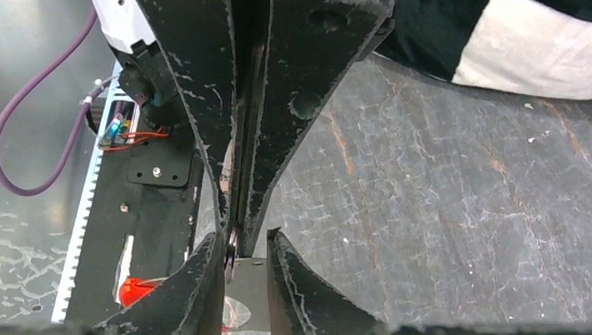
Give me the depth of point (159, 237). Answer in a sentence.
It's about 48.3 centimetres away.
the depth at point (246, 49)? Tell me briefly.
Looks like 10.8 centimetres.
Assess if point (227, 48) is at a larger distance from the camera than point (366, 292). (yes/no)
No
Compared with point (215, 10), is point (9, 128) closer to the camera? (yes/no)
No
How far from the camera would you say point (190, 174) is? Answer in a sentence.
Point (190, 174) sits about 51.3 centimetres away.
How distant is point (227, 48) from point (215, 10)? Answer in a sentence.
I get 1.3 centimetres.
